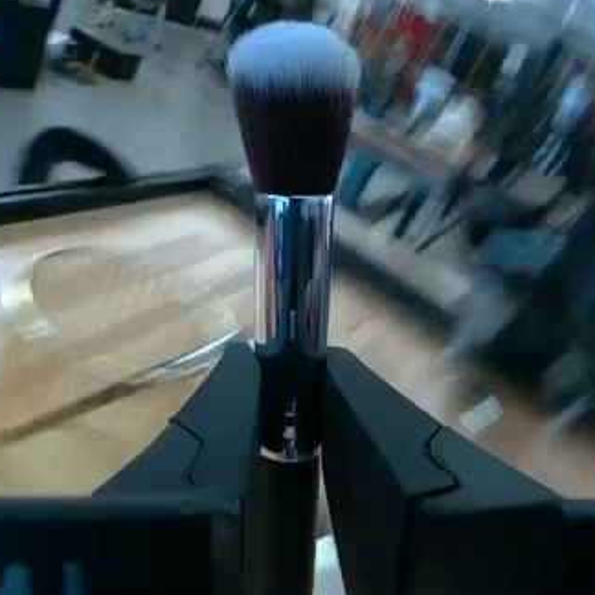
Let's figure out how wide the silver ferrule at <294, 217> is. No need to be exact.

12 millimeters.

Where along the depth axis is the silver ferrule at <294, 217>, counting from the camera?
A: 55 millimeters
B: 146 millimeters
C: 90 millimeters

C

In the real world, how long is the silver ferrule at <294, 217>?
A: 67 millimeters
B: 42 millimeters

B

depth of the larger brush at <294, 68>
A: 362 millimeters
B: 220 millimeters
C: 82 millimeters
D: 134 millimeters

C

